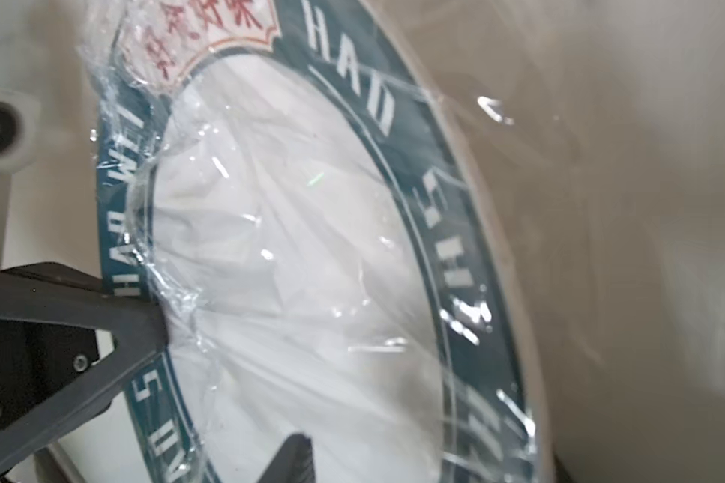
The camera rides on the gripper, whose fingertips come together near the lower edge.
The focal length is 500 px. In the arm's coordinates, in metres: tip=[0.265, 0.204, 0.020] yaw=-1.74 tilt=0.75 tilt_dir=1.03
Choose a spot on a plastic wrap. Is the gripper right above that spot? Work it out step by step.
Plastic wrap: at (333, 162)
Where the gripper would land: (421, 451)
Error right in the image ≈ -0.023 m
Error up in the image ≈ 0.051 m
Image right, in the arm's axes = (cos(yaw), sin(yaw)) = (cos(-1.74), sin(-1.74)) = (-0.168, -0.986)
Image up, in the arm's axes = (-sin(yaw), cos(yaw)) = (0.986, -0.168)
Move = error right * image right + error up * image up = -0.023 * (-0.168, -0.986) + 0.051 * (0.986, -0.168) = (0.054, 0.014) m
Target = tip + move = (0.265, 0.204) + (0.054, 0.014) = (0.319, 0.218) m
Length of the move = sqrt(0.054^2 + 0.014^2) = 0.056 m
Lined up (within 0.02 m)? 0.056 >= 0.02, so no
